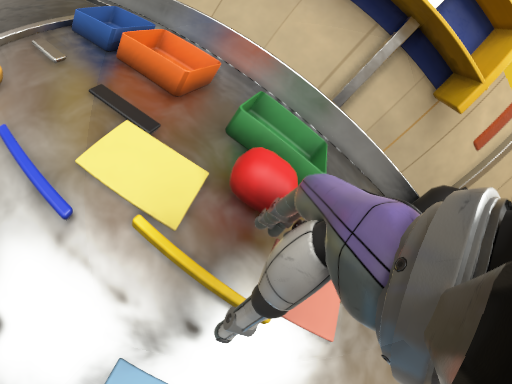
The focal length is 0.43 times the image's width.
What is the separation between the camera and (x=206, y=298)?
16.8cm

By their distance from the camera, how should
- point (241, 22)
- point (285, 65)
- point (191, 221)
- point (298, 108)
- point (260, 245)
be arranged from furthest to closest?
point (241, 22) > point (298, 108) > point (285, 65) > point (260, 245) > point (191, 221)

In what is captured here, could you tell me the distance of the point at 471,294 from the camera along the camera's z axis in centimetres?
1.2

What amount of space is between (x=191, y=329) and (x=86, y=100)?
0.28 metres

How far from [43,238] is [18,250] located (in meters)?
0.03

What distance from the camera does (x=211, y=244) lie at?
0.20 metres

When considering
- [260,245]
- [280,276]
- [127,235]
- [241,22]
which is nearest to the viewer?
[280,276]

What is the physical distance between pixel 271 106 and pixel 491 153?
4.155 feet

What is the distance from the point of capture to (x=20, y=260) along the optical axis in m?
0.09

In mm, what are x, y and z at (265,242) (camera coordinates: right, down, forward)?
(11, 57, 241)

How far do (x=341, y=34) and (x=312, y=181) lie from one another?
904mm

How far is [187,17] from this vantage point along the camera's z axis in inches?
17.34

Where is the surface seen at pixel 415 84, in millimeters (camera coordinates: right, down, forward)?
(691, -465, 688)

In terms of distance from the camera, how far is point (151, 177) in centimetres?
20.0

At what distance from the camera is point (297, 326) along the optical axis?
19.6cm

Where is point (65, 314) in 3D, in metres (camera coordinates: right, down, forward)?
(-0.135, 0.087, 0.095)

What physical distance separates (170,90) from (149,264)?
257mm

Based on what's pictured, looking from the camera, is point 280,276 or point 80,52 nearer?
point 280,276

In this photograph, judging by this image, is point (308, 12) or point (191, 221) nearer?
point (191, 221)

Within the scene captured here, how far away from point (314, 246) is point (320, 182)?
40 millimetres

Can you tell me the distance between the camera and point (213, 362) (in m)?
0.14

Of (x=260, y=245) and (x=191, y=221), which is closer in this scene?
(x=191, y=221)

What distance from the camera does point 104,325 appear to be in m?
0.11
